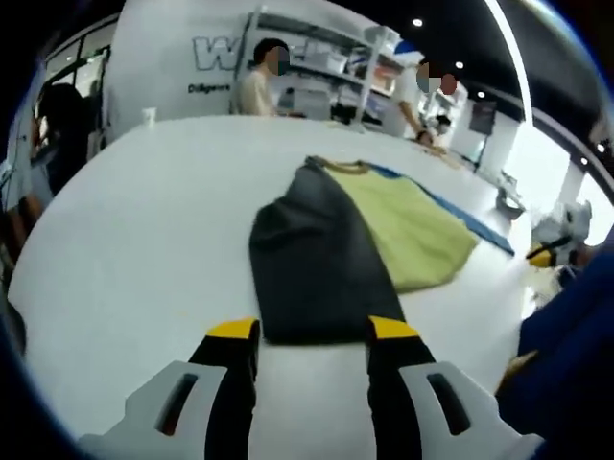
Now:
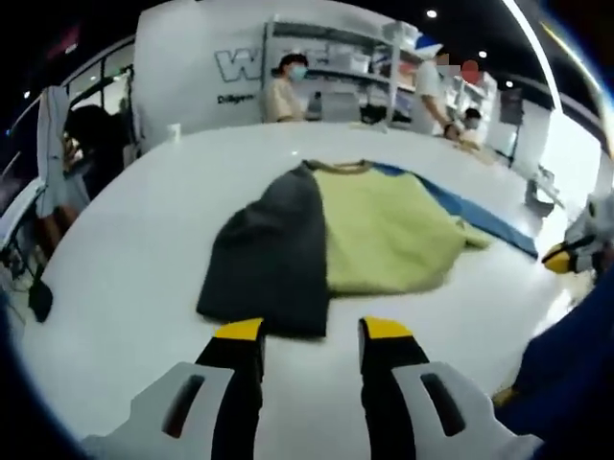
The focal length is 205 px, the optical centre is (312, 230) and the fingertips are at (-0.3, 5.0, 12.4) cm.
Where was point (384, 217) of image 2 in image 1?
[399, 217]
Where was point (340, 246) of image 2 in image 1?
[385, 246]
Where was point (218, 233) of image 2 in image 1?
[250, 232]
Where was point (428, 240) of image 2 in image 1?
[445, 239]
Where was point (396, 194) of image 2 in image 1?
[398, 195]
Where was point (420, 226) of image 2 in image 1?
[430, 227]
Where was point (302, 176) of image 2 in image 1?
[320, 173]
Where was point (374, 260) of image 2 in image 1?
[408, 258]
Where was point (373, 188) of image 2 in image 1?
[377, 189]
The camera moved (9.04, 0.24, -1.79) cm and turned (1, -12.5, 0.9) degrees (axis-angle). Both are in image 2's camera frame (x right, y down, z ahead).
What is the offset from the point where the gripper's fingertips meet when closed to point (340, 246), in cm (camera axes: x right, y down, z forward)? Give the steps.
Same point in image 1: (385, 246)
Lens distortion: small
Without the rotation = (385, 246) rotated by (-1, 12.5, -0.9) degrees = (441, 250)
Disparity in x = 441 − 340 = 101 px
Pixels from centre = 441 − 312 = 129 px
Depth = (focal length × move right − pixels from centre × move ahead) ÷ disparity = (205 × 9.04 − 129 × (-1.79)) ÷ 101 = (1853.2 − (-230.91)) ÷ 101 = 2084.11 ÷ 101 = 20.6 cm
Right of the camera = (x − centre x) × depth ÷ focal length = (340 − 312) × 20.6 ÷ 205 = 2.8 cm
Down from the camera = (y − centre y) × depth ÷ focal length = (246 − 230) × 20.6 ÷ 205 = 1.6 cm
From the fingertips = (right, down, depth) − fingertips = (2.8, 1.6, 20.6) − (-0.3, 5.0, 12.4) = (3.1, -3.4, 8.2) cm
Would the fingertips close on that exact spot? no
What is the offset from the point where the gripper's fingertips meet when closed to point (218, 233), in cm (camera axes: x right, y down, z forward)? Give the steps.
Same point in image 1: (250, 232)
Lens distortion: small
Without the rotation = (250, 232) rotated by (-1, 12.5, -0.9) degrees = (297, 236)
Disparity in x = 297 − 218 = 79 px
Pixels from centre = 297 − 312 = -15 px
Depth = (focal length × move right − pixels from centre × move ahead) ÷ disparity = (205 × 9.04 − (-15) × (-1.79)) ÷ 79 = (1853.2 − 26.85) ÷ 79 = 1826.35 ÷ 79 = 23.1 cm
Right of the camera ≈ -11.4 cm
Down from the camera ≈ 0.3 cm
From the fingertips = (right, down, depth) − fingertips = (-11.4, 0.3, 23.1) − (-0.3, 5.0, 12.4) = (-11.1, -4.7, 10.7) cm
Would the fingertips close on that exact spot? no
